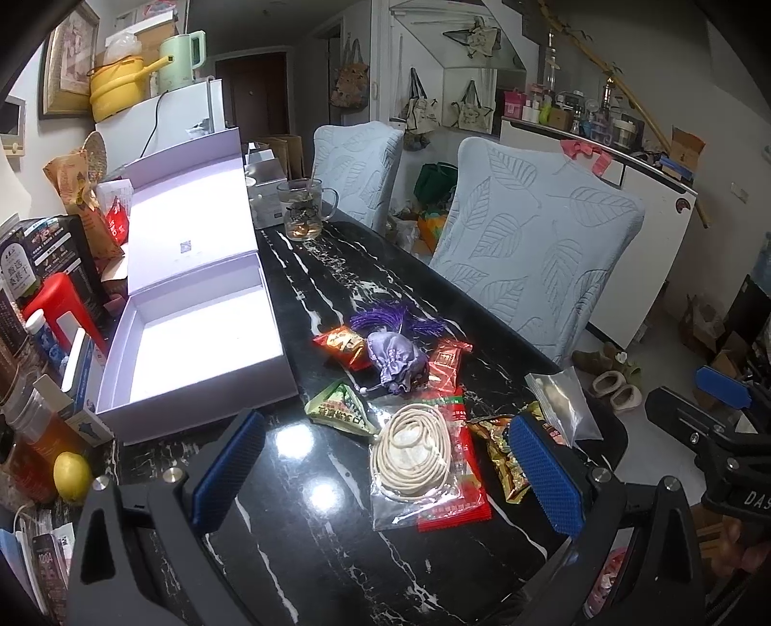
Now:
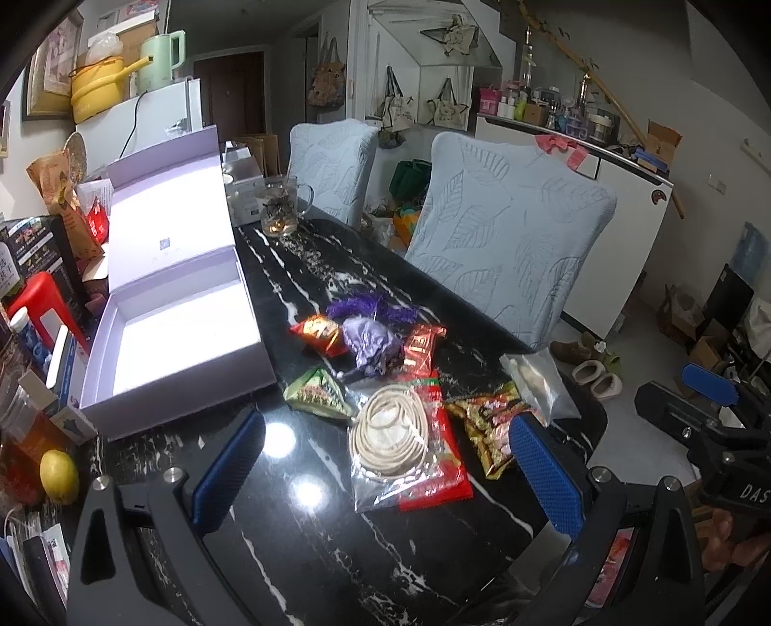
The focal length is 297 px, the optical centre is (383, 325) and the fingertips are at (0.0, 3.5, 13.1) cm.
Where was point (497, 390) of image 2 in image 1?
[521, 410]
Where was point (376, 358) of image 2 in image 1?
[401, 375]
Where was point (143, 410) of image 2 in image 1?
[161, 417]
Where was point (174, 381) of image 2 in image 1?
[194, 390]
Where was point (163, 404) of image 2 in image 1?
[182, 412]
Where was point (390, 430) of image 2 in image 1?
[412, 450]
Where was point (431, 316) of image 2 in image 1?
[457, 330]
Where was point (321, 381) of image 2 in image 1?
[343, 396]
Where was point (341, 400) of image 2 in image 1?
[363, 417]
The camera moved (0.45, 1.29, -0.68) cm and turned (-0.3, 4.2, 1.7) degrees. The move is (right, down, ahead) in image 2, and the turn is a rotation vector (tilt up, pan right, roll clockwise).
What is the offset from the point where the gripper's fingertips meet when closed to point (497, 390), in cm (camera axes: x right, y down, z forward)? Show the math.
Same point in image 1: (521, 410)
Lens distortion: too large to triangulate
Depth ~ 26.8 cm
Right of the camera ~ 11.0 cm
Down from the camera ~ 6.2 cm
Offset = (right, down, depth) - fingertips = (11.0, 6.2, 26.8) - (0.0, 3.5, 13.1) = (11.0, 2.7, 13.7) cm
If I closed now, would that point be between the fingertips? no
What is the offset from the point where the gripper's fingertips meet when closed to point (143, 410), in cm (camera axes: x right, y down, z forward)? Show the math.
Same point in image 1: (161, 417)
Lens distortion: too large to triangulate
Depth ~ 20.9 cm
Right of the camera ~ -23.4 cm
Down from the camera ~ 8.2 cm
Offset = (right, down, depth) - fingertips = (-23.4, 8.2, 20.9) - (0.0, 3.5, 13.1) = (-23.4, 4.7, 7.8) cm
If I closed now, would that point be between the fingertips? no
